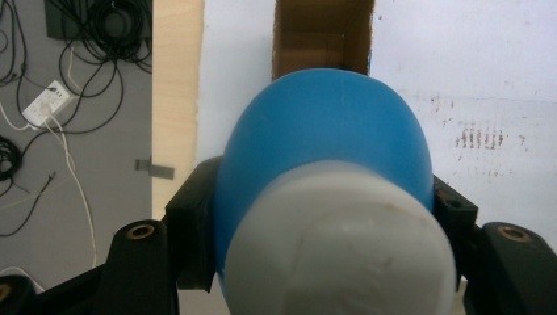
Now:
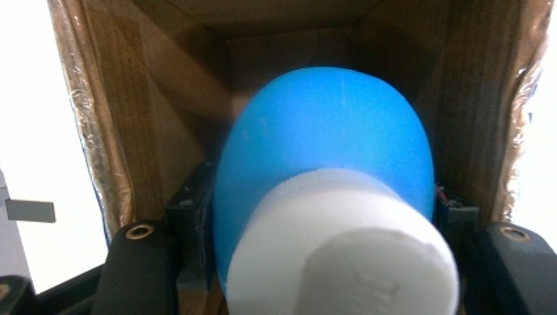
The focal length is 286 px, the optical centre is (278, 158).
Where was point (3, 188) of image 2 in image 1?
[150, 158]
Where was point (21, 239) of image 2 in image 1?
[152, 192]
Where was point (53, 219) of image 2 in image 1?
[172, 178]
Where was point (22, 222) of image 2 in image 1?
[155, 178]
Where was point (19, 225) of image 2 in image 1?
[153, 180]
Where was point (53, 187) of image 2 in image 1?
[176, 159]
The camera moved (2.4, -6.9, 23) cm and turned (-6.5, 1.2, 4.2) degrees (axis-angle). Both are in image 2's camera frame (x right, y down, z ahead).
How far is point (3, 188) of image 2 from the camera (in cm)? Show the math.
In image 1: (150, 158)
Lens distortion: small
Corrected for the turn = (150, 158) rotated by (6.5, -1.2, -4.2) degrees = (141, 135)
Parallax in x = 141 - 3 = 138 px
Pixels from centre = 141 - 278 = -137 px
Depth = (focal length * move right - pixels from centre * move ahead) / parallax = (286 * 2.4 - (-137) * 23) / 138 = (686.4 - (-3151)) / 138 = 3837.4 / 138 = 27.8 cm
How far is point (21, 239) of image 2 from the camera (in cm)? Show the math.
In image 1: (152, 192)
Lens distortion: small
Corrected for the turn = (152, 192) rotated by (6.5, -1.2, -4.2) degrees = (148, 169)
Parallax in x = 148 - 21 = 127 px
Pixels from centre = 148 - 278 = -130 px
Depth = (focal length * move right - pixels from centre * move ahead) / parallax = (286 * 2.4 - (-130) * 23) / 127 = (686.4 - (-2990)) / 127 = 3676.4 / 127 = 28.9 cm
